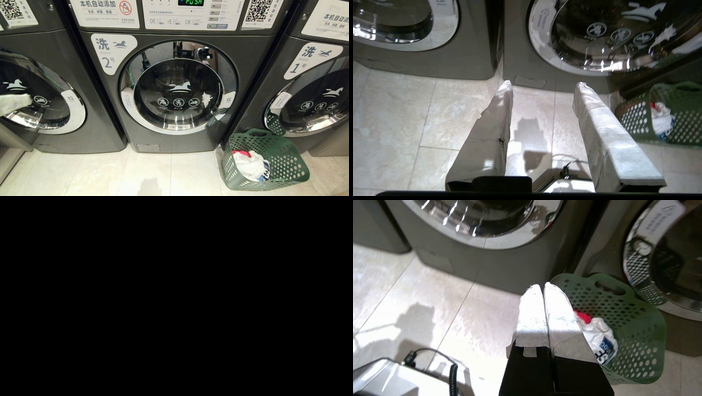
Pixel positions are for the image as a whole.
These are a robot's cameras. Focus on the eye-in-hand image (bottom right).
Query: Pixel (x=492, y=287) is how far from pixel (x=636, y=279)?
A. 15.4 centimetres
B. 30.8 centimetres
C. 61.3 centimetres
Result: C
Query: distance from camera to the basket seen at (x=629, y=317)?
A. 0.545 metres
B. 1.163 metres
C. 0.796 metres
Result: C
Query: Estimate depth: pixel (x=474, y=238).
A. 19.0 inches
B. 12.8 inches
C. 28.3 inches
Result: C
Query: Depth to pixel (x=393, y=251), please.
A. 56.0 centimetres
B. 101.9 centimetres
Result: B
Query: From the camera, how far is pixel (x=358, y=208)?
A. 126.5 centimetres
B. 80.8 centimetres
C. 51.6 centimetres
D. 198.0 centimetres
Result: B
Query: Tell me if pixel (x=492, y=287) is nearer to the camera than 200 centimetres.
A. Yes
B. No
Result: A
